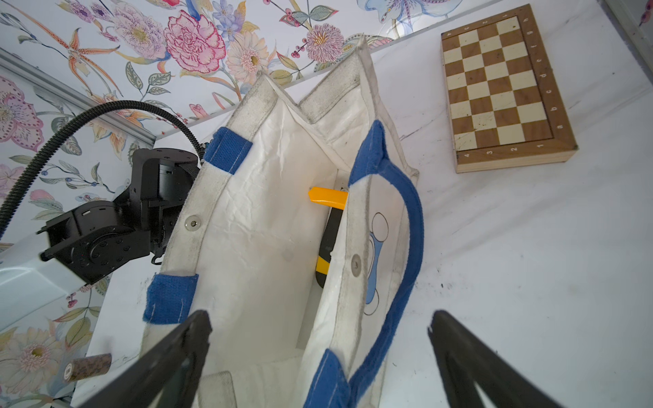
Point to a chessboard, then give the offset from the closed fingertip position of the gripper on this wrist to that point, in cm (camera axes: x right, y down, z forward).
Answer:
[502,87], offset (26.3, -19.5, 23.0)

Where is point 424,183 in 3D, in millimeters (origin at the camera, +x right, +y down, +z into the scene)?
(167, -18, 360)

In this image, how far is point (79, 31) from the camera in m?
0.529

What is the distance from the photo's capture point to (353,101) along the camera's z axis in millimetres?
219

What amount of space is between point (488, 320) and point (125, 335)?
0.736 m

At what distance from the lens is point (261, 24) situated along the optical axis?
0.502 metres

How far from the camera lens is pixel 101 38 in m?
0.542

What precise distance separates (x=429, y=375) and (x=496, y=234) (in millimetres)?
187

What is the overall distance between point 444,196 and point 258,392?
12.59 inches

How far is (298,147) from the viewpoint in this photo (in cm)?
30.4

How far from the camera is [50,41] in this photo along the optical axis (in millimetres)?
550

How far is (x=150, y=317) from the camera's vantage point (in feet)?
0.645

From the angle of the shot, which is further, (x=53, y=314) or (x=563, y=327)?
(x=53, y=314)

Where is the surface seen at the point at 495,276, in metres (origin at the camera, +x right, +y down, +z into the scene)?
(0.220, 0.094, 0.285)

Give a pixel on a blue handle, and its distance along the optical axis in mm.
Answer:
(415, 230), 266 mm

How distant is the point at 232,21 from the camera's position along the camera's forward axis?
50.0 centimetres

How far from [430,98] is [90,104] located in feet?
3.126

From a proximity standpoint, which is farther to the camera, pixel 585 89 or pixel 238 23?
pixel 238 23

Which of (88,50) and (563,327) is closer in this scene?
(563,327)
